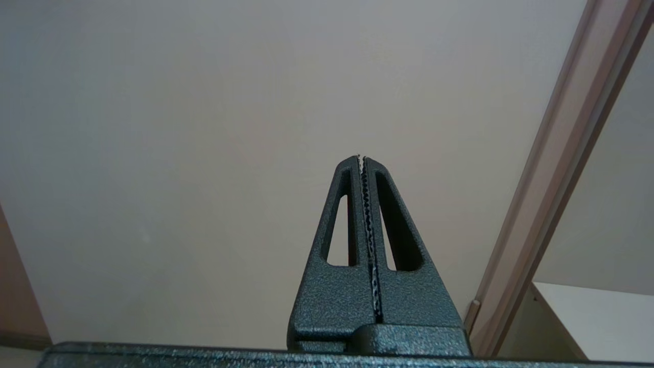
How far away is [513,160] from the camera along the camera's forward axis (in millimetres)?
526

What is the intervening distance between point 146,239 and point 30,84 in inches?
12.29

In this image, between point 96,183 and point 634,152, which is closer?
point 634,152

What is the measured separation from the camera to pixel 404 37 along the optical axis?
459 mm

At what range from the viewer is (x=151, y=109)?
0.521 metres

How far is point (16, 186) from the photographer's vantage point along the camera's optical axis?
595 mm

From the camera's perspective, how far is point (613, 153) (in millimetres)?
476

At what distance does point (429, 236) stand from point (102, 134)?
58.9cm

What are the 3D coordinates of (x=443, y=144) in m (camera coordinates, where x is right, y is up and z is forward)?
(0.182, 0.064, 0.521)

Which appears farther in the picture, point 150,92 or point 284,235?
point 284,235

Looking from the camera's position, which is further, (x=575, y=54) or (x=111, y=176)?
(x=111, y=176)

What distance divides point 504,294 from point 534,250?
11.2 centimetres

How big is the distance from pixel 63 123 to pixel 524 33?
0.725 m

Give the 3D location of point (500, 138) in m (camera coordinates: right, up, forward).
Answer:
(0.270, 0.073, 0.512)

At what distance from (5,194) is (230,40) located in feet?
1.730

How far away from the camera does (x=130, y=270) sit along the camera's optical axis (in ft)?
2.180

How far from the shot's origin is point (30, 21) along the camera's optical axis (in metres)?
0.475

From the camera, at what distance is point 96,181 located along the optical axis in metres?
0.581

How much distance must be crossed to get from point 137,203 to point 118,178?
2.14 inches

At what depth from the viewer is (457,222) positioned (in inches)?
22.83

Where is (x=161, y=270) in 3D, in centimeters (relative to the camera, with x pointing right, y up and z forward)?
(-33.9, -17.3, 66.1)
